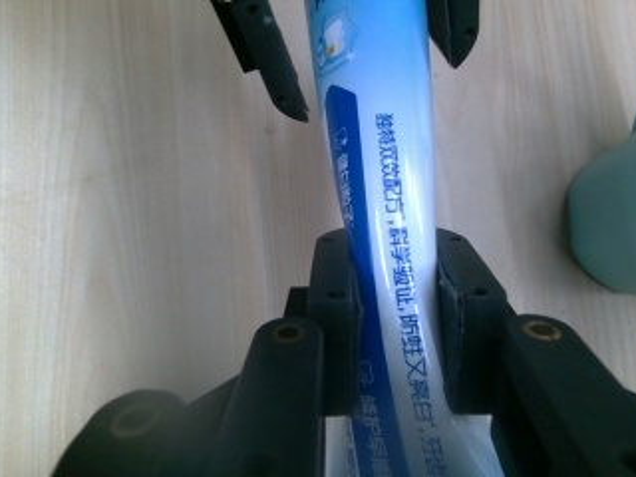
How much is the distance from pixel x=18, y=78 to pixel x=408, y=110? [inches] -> roughly 7.9 in
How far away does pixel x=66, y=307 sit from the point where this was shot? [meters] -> About 0.192 m from the camera.
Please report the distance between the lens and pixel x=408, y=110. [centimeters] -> About 8.2 cm.
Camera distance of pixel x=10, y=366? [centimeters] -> I'd estimate 18.9 cm.
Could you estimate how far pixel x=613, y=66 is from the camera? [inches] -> It's roughly 8.3 in from the lens.
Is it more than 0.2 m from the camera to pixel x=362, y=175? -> no
